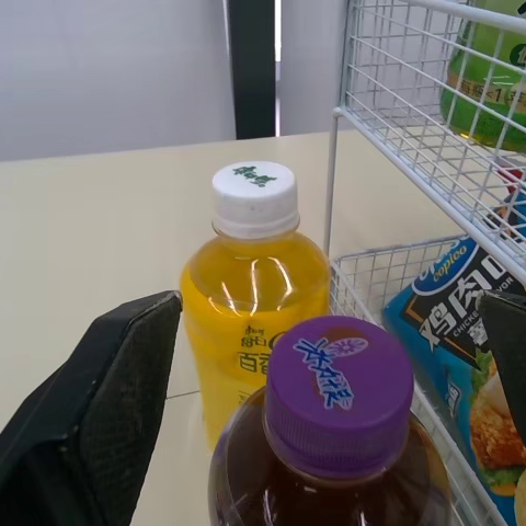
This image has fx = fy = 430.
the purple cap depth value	7 cm
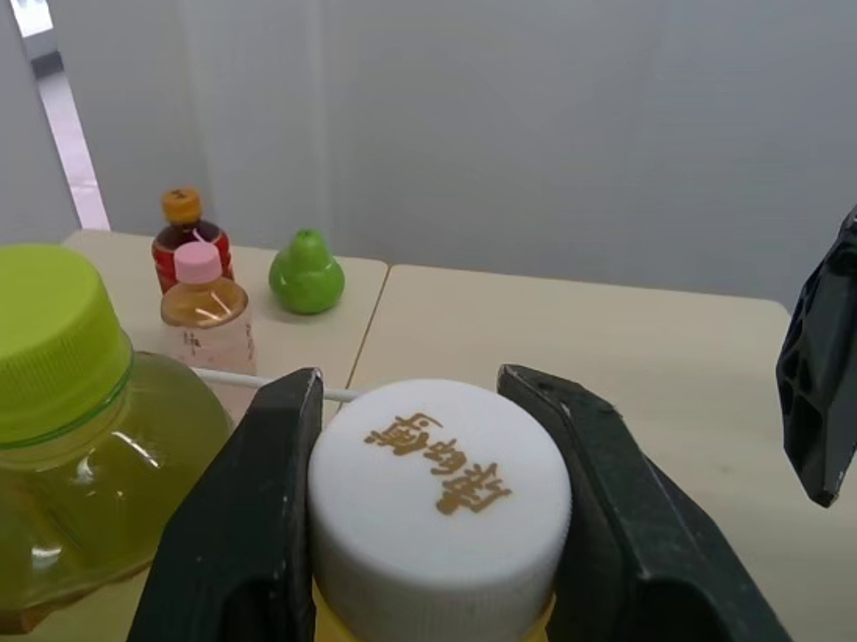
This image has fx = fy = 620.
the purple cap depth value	40 cm
